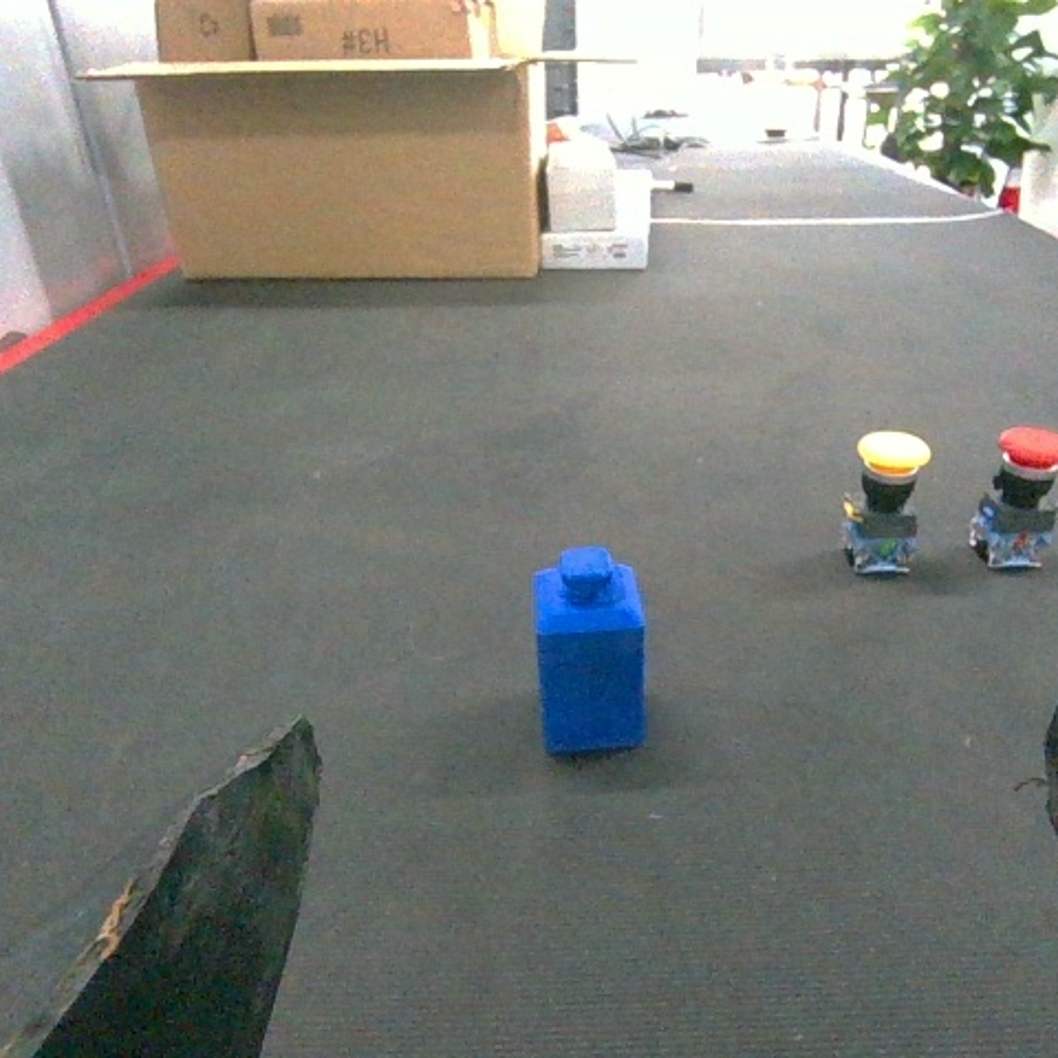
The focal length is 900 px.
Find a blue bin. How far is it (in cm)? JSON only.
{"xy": [587, 596], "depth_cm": 37.5}
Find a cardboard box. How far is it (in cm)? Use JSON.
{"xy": [214, 38], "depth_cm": 101.7}
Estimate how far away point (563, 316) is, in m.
0.983
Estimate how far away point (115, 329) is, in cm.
96.4
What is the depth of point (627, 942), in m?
0.325
